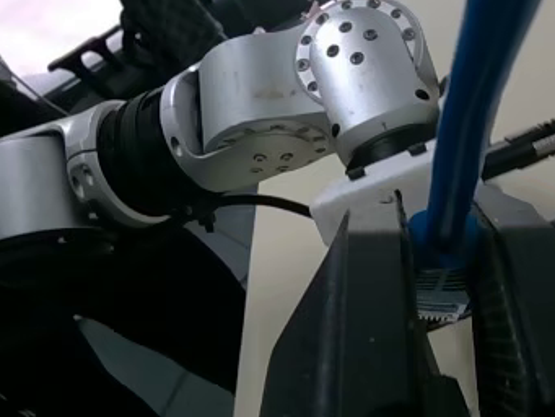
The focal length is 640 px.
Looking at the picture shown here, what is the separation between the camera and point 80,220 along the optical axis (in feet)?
1.109

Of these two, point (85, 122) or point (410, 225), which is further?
point (85, 122)

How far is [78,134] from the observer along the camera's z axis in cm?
32.8

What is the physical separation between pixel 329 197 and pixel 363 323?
0.161 metres

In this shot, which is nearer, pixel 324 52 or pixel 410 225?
pixel 410 225

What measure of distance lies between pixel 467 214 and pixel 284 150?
21.7cm

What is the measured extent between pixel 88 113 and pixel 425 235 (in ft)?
0.920

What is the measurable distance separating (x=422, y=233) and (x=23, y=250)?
28.4 centimetres

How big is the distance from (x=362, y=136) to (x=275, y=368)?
18.7 centimetres

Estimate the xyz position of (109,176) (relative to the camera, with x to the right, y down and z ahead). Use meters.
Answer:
(-0.080, -0.016, 0.325)

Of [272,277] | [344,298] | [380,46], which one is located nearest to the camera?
[344,298]

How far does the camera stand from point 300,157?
0.301 metres

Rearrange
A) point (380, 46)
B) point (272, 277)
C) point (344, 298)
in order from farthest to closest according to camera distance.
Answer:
1. point (272, 277)
2. point (380, 46)
3. point (344, 298)

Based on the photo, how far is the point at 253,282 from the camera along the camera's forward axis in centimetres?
41.7

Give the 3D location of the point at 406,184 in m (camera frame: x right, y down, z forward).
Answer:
(0.043, -0.007, 0.212)

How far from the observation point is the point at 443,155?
7.2 cm

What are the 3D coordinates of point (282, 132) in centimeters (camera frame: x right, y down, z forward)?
(0.3, -3.2, 27.9)

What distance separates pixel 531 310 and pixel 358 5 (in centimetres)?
22.5

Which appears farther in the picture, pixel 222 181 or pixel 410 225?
pixel 222 181

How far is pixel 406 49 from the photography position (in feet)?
0.840

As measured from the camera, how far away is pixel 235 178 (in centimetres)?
30.8

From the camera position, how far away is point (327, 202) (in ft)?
0.735

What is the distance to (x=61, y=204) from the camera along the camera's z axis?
1.095 feet
